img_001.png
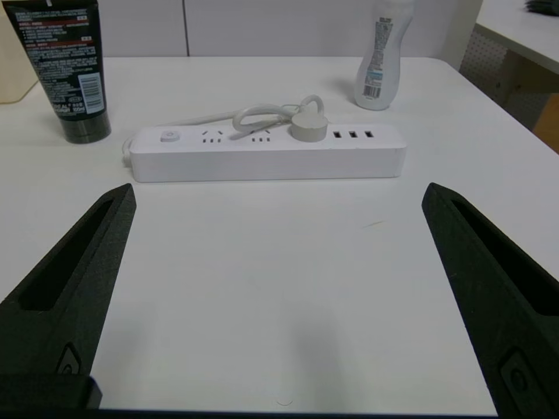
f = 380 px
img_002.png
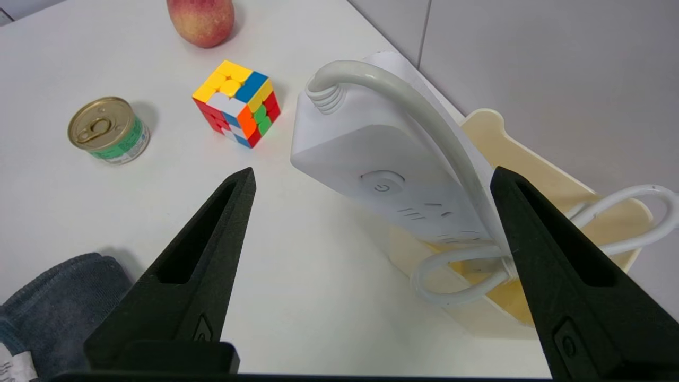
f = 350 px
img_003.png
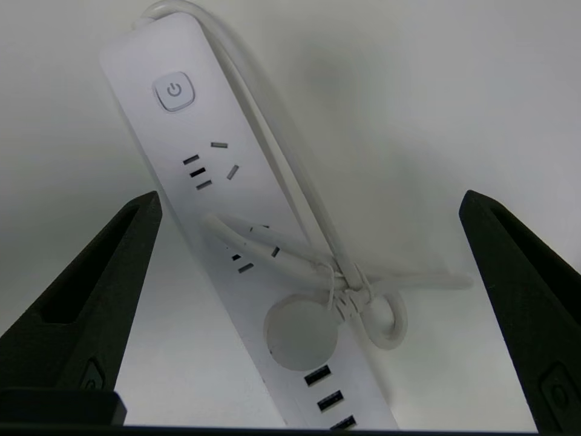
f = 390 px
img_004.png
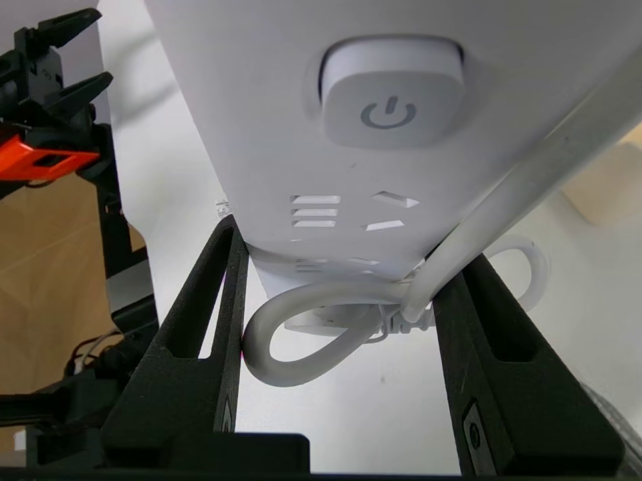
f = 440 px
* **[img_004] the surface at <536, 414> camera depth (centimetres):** 7.5
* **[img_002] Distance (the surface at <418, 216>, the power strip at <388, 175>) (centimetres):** 3.6
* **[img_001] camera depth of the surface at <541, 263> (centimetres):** 27.4
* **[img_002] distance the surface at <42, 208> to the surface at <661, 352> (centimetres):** 46.6
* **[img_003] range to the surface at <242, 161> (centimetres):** 18.4
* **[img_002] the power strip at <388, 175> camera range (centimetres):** 13.6
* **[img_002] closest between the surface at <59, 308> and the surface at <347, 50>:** surface at <59, 308>
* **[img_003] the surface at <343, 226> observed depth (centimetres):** 22.8
